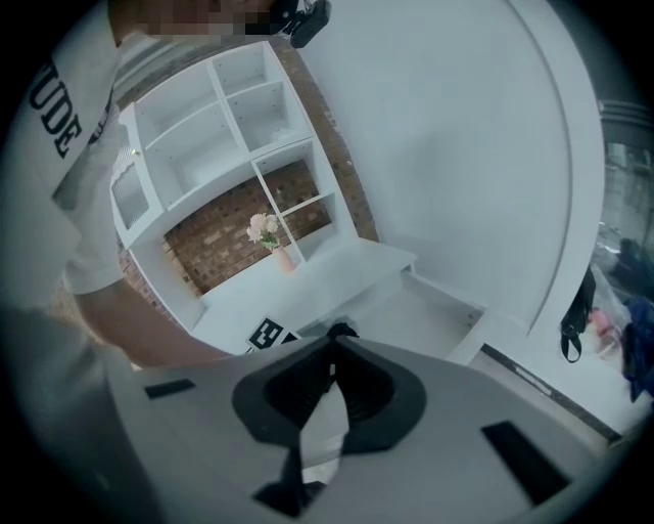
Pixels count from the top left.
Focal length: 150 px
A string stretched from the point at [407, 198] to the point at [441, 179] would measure 22.8 centimeters.
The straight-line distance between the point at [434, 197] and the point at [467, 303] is 50.7 centimeters.
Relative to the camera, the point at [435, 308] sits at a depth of 38.9 centimeters.
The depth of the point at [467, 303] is 28.0 centimeters.
